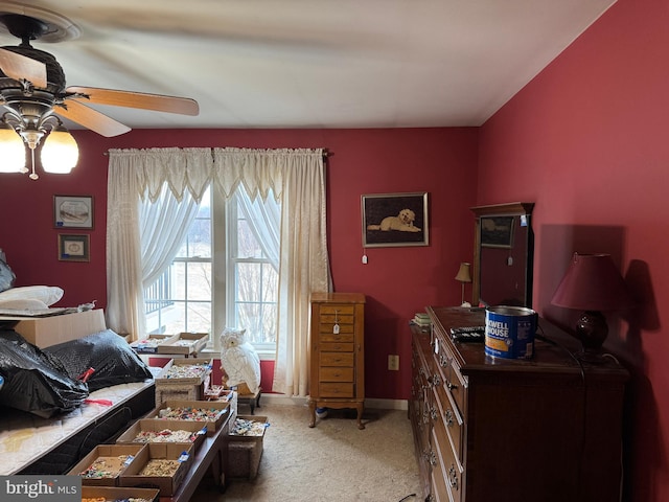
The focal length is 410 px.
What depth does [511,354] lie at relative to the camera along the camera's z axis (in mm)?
1371

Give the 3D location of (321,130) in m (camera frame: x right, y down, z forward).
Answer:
(-0.12, -1.07, 3.62)

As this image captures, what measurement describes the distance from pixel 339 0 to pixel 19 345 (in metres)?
2.64

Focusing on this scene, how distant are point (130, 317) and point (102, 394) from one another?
1229 millimetres

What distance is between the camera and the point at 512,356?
1.37m

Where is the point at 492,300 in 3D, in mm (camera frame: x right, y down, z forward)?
(956, 300, 2473)

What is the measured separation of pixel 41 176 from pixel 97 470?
300cm

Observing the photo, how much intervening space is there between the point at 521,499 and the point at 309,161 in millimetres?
2890

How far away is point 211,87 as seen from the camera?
100 inches

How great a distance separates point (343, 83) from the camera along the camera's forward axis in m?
2.44

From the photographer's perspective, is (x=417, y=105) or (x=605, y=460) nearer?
(x=605, y=460)

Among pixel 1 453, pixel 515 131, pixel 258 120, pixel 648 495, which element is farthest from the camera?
pixel 258 120

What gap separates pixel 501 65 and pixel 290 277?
2301mm

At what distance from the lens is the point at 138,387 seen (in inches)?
111

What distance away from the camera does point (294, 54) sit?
2.04 metres

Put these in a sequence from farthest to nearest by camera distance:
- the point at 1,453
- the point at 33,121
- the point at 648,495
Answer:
the point at 1,453
the point at 33,121
the point at 648,495

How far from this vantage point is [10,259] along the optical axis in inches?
152

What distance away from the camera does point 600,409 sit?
4.26 ft

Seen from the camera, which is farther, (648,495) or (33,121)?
(33,121)

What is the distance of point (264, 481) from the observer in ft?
8.62

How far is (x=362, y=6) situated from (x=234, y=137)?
92.4 inches

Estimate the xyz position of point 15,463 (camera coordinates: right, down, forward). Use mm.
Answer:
(-1461, 973, 1874)

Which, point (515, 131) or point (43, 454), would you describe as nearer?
point (43, 454)
